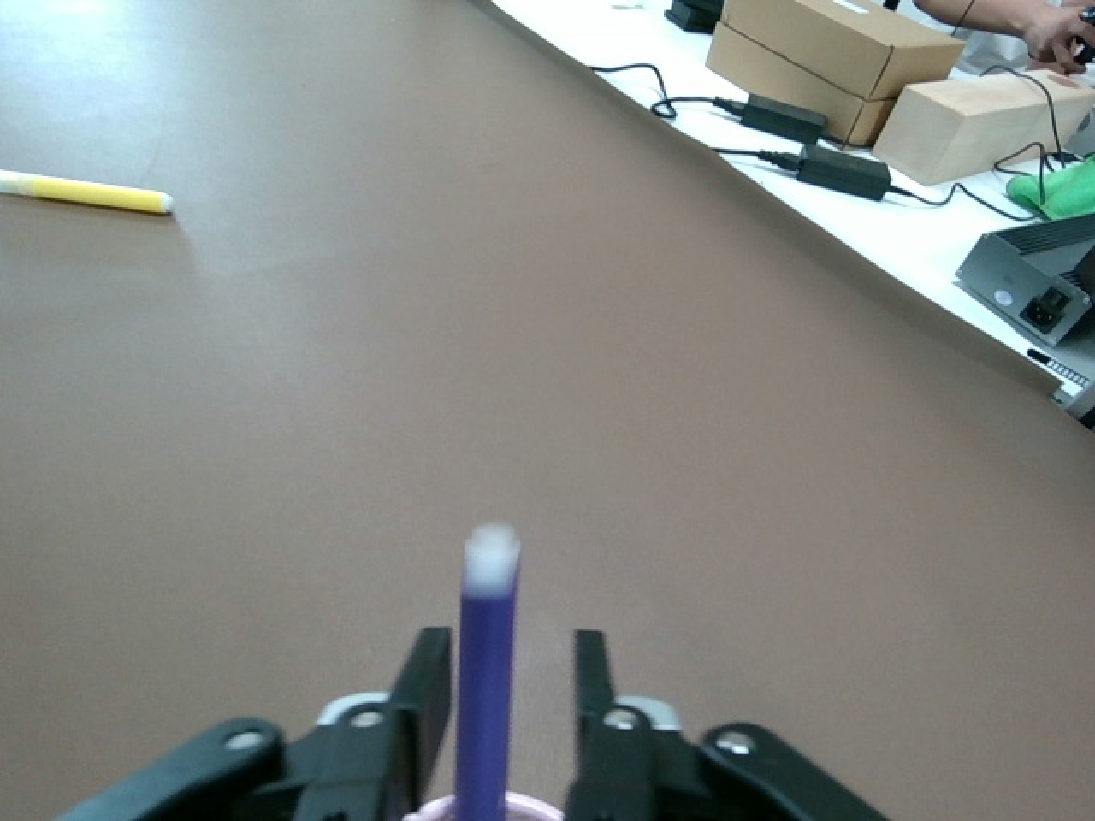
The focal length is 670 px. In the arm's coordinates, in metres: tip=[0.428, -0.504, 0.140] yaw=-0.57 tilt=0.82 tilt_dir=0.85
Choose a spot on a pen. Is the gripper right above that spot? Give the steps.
Pen: pixel (488, 594)
Going straight down, the gripper lands at: (511, 668)
Error right in the image ≈ -0.009 m
Error up in the image ≈ -0.002 m
Image right, in the arm's axes = (cos(yaw), sin(yaw)) = (cos(-0.57), sin(-0.57)) = (0.842, -0.540)
Image up, in the arm's axes = (-sin(yaw), cos(yaw)) = (0.540, 0.842)
Move = error right · image right + error up · image up = -0.009 · (0.842, -0.540) + (-0.002) · (0.540, 0.842) = (-0.009, 0.003) m
Target = tip + move = (0.428, -0.504) + (-0.009, 0.003) = (0.419, -0.501) m
Length of the move = √((-0.009)² + 0.003²) = 0.009 m
Lined up (within 0.02 m)? 0.009 < 0.02, so yes
